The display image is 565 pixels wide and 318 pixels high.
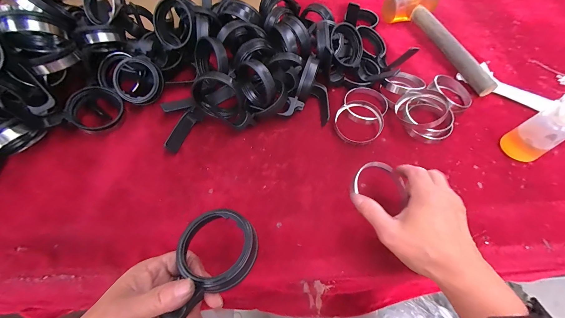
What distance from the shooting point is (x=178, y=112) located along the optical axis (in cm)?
39.7

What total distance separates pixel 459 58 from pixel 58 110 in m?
0.673

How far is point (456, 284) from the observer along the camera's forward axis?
0.671 feet

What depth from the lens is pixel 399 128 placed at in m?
0.392

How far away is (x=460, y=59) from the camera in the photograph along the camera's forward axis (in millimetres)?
447

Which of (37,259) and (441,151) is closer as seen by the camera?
(37,259)

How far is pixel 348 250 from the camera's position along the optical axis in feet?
0.969

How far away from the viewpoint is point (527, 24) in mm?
554

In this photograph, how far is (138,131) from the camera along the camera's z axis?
15.40 inches

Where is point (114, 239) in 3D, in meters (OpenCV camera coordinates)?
(-0.213, 0.102, 0.311)

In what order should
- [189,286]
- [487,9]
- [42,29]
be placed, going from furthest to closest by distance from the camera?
[487,9]
[42,29]
[189,286]

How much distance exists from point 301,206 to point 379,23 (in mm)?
454

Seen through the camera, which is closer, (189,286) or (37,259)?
(189,286)

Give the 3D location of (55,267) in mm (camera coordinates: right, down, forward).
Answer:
(-272, 130, 295)

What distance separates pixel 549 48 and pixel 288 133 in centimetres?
58.6

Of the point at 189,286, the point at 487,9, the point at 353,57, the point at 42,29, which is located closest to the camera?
the point at 189,286

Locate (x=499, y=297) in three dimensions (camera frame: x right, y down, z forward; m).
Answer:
(0.169, 0.108, 0.191)

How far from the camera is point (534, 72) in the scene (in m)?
0.474

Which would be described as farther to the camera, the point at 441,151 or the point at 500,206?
the point at 441,151

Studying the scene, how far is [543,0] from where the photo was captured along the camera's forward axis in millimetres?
621

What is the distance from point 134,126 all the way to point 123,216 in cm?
14.8

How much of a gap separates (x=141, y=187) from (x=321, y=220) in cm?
25.1

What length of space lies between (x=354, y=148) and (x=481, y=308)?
0.756 ft
